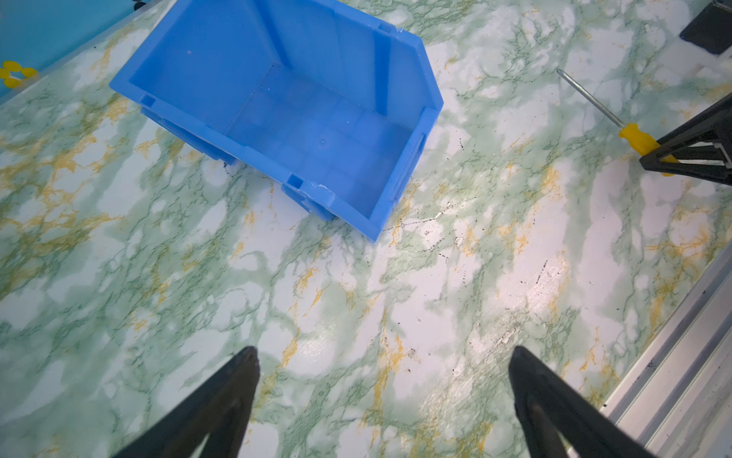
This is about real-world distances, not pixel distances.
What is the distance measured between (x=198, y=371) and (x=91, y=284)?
5.92 inches

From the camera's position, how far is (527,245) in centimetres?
28.8

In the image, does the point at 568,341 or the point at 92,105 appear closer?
the point at 568,341

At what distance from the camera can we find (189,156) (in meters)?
0.309

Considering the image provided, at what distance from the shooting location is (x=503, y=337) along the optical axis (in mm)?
269

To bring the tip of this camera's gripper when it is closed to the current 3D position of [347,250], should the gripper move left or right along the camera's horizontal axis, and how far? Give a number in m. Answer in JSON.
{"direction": "left", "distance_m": 0.036}

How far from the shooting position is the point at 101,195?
29.7 cm

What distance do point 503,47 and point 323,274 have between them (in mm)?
357

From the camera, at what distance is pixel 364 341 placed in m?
0.268

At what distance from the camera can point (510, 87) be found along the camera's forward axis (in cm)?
33.0

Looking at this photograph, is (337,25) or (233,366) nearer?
(233,366)

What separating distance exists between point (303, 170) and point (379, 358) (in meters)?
0.213

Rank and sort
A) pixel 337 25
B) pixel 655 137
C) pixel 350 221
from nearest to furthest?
pixel 350 221 → pixel 337 25 → pixel 655 137

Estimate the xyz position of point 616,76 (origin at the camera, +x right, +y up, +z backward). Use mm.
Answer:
(308, 166, -334)

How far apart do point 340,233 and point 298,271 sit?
6.0cm

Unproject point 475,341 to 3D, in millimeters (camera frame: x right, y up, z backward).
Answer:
(100, -125, -268)

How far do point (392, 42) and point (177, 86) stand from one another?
7.97 inches

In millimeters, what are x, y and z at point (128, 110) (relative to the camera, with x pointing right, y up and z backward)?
(-318, 120, -320)

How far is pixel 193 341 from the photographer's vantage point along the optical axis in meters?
0.268

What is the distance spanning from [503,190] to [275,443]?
34.4 centimetres

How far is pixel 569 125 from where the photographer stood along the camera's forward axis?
0.319 m

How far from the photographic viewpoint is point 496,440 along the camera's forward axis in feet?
0.822

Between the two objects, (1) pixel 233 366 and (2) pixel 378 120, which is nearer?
(1) pixel 233 366

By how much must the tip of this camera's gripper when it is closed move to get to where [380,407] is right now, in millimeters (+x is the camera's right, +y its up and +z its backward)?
(0, -131, -162)

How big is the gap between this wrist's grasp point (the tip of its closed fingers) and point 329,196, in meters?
0.114

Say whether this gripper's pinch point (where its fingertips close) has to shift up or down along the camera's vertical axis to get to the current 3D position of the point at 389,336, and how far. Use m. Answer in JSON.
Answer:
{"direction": "down", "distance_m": 0.070}

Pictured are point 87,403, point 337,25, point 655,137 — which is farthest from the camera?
point 655,137
